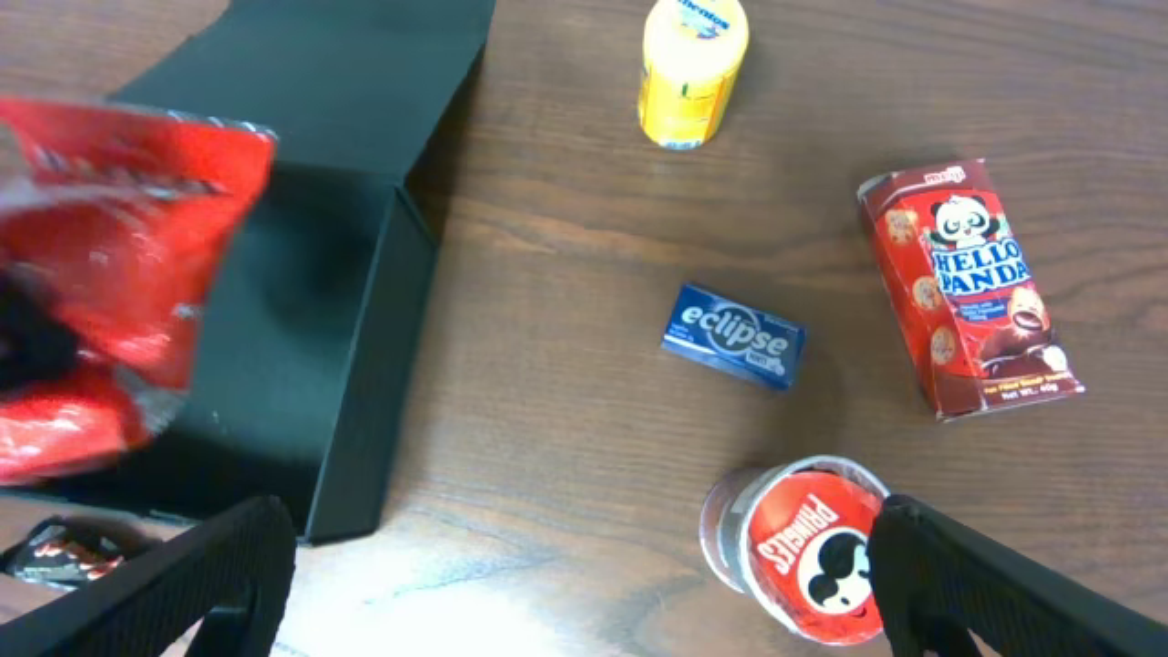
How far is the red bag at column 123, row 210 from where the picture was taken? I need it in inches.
Roughly 7.8 in from the viewpoint.
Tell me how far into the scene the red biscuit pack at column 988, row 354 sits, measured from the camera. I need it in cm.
It's 31.2 cm away.
